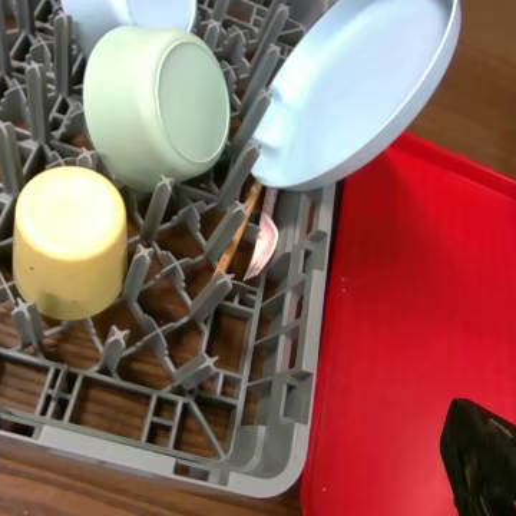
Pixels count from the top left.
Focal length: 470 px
Q: how much do we shift the wrist sideways to center the fingers on the yellow cup at (69,214)
(Unit: cm) Answer in JSON. Use signs: + is right.
A: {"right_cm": -7.8}
Q: If the gripper moves 20 centimeters in the direction it points, is it still short of the yellow cup at (69,214), or not? Answer in JSON.
A: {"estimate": false}
